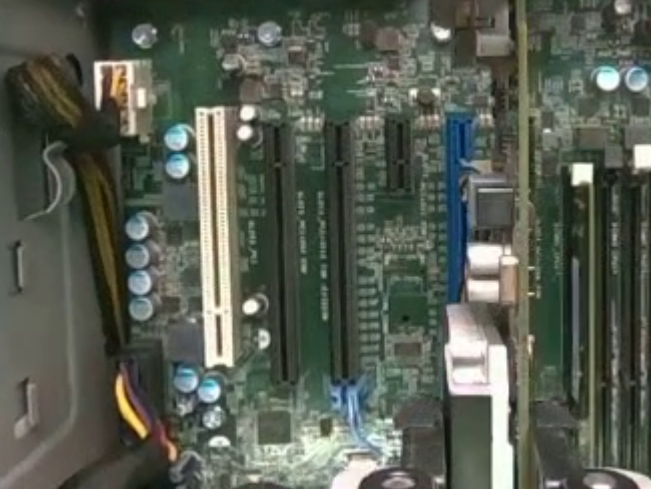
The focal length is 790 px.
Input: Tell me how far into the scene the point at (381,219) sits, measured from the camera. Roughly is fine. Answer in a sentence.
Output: The camera sees the point at (381,219) at a depth of 27 cm.
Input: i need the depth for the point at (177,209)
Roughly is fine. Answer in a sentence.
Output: The depth of the point at (177,209) is 27 cm.
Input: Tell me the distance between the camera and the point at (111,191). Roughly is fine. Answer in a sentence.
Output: In camera coordinates, the point at (111,191) has a depth of 26 cm.
